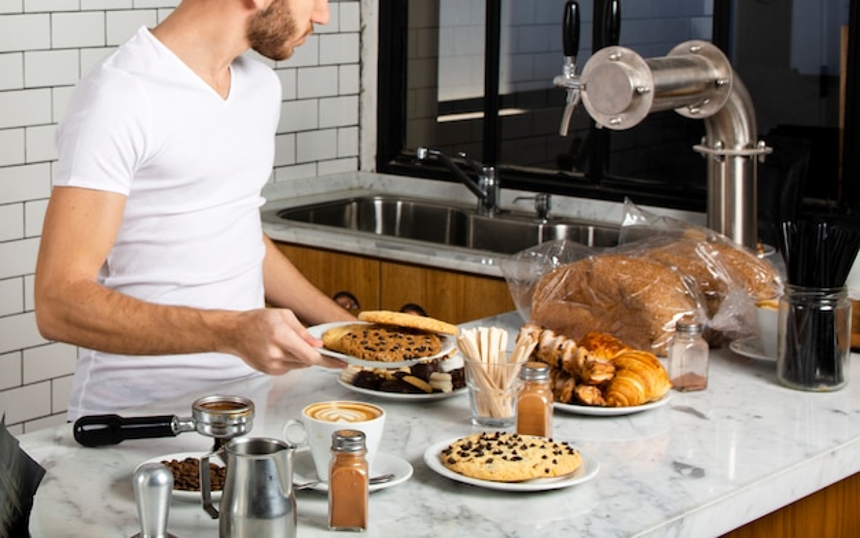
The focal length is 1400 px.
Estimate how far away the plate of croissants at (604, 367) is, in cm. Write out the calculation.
Edge pixels: (530, 360), (669, 378)
Actual size ~ 23.8 cm
Size in the image = sqrt((669 - 530)**2 + (378 - 360)**2) = 140 px
Distance from the camera = focal length * actual size / size in the image = 1400 * 23.8 / 140 = 238.0 cm
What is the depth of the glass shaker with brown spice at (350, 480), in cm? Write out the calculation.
Edge pixels: (348, 429), (348, 531)
Actual size ~ 12.9 cm
Size in the image = 531 - 429 = 102 px
Distance from the camera = focal length * actual size / size in the image = 1400 * 12.9 / 102 = 177.1 cm
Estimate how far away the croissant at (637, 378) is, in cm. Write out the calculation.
Edge pixels: (606, 385), (671, 385)
Actual size ~ 11.0 cm
Size in the image = 671 - 606 = 65 px
Distance from the camera = focal length * actual size / size in the image = 1400 * 11.0 / 65 = 236.9 cm
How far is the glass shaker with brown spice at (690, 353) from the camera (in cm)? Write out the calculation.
Edge pixels: (688, 316), (685, 391)
Actual size ~ 13.5 cm
Size in the image = sqrt((688 - 685)**2 + (391 - 316)**2) = 75 px
Distance from the camera = focal length * actual size / size in the image = 1400 * 13.5 / 75 = 252.0 cm
